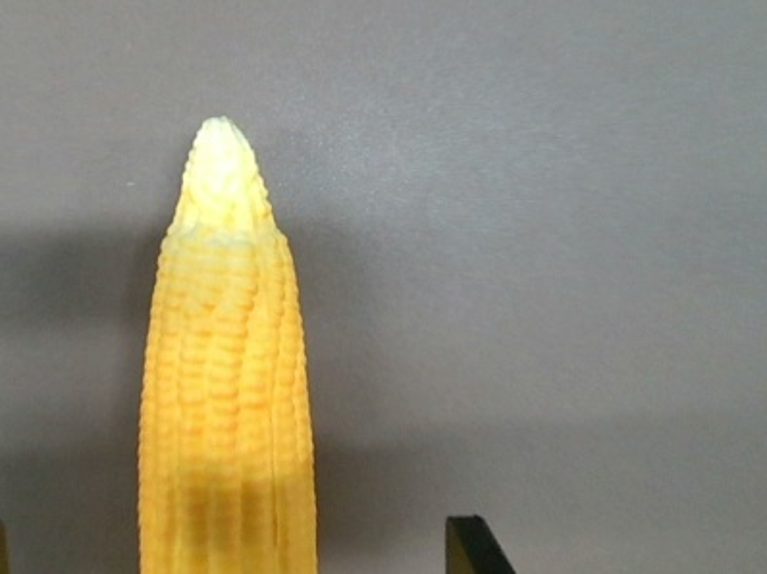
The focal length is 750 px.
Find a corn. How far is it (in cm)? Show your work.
Position in the image: (228, 494)
Edges: (142, 418), (309, 416)
Size in pixels = √((309 - 142)² + (418 - 416)²) = 167 px
Physical size ≈ 4.2 cm
Depth = focal length × physical size / size in pixels = 750 × 4.2 / 167 = 18.9 cm
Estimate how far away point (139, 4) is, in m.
0.214
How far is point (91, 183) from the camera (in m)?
0.217
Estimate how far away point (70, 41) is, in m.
0.214
